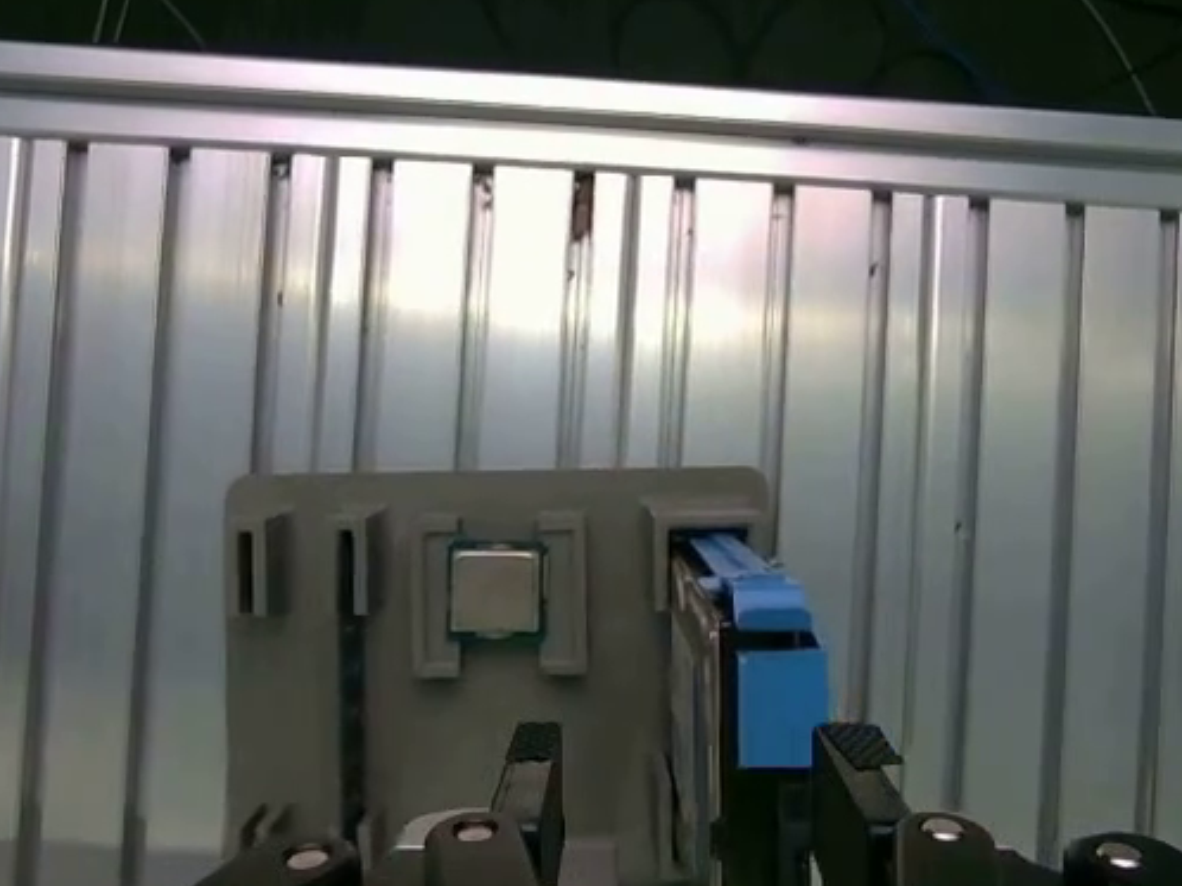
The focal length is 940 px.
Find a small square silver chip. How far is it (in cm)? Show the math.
Position in the image: (497, 592)
Edge pixels: (449, 592), (539, 592)
Size in the image = 539 - 449 = 90 px
Real size: about 3.3 cm
Depth = focal length * real size / size in the image = 940 * 3.3 / 90 = 34.5 cm
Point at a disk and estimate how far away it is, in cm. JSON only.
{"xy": [755, 682], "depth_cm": 21.0}
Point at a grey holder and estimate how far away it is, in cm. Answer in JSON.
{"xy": [300, 526], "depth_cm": 35.5}
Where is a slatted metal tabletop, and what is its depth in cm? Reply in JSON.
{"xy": [1059, 526], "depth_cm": 37.6}
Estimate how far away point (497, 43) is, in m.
1.22
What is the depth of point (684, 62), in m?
1.22
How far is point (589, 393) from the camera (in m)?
0.37
